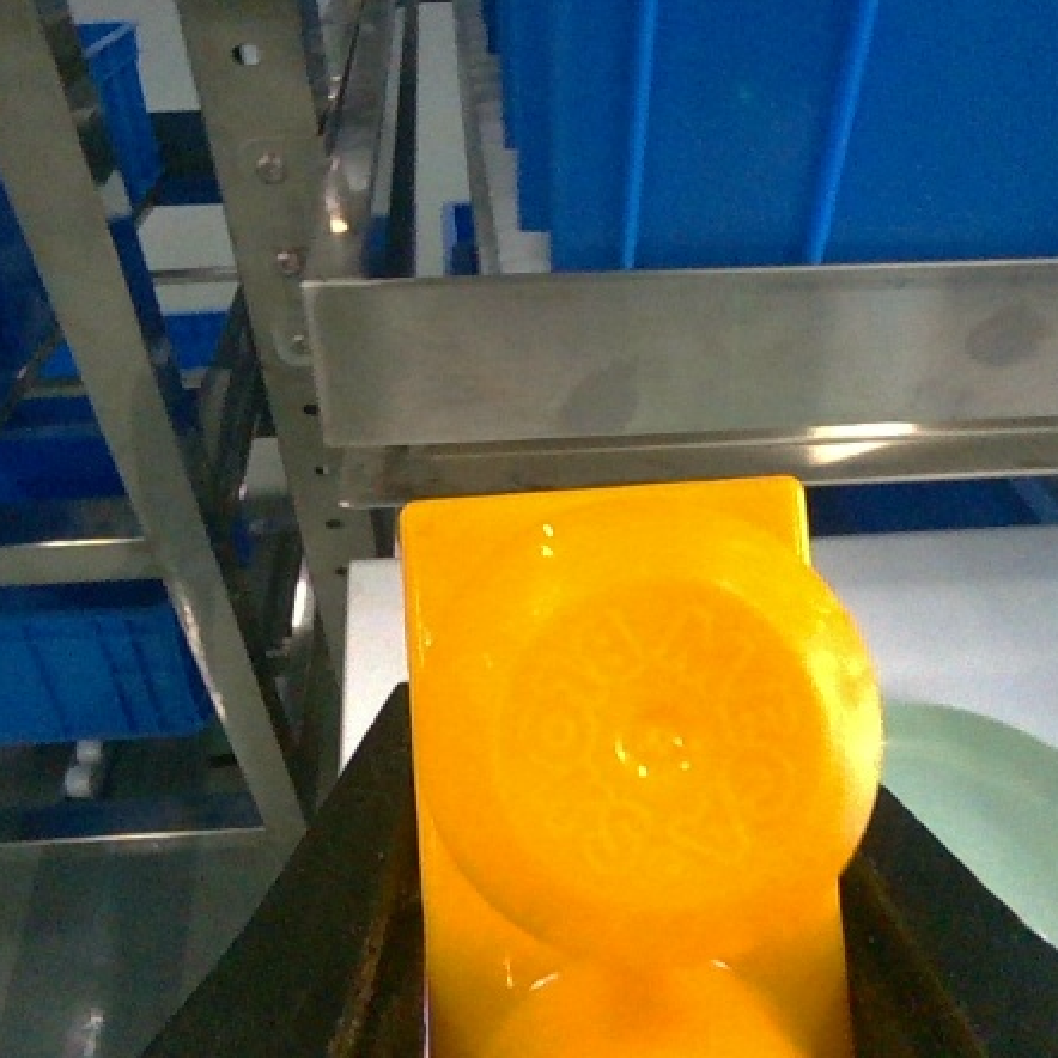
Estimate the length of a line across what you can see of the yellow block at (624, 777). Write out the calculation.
True size ≈ 3.2 cm
Endpoints: (415, 789), (878, 763)
Apparent size = √((878 − 415)² + (789 − 763)²) = 464 px
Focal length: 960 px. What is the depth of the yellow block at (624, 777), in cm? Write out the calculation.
Distance = focal length × true size / apparent size = 960 × 3.2 / 464 = 6.6 cm
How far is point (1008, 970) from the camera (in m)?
0.061
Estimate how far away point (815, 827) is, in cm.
6.4
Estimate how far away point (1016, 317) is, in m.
0.344
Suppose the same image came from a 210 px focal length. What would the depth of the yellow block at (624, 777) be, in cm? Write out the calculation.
Distance = focal length × true size / apparent size = 210 × 3.2 / 464 = 1.4 cm
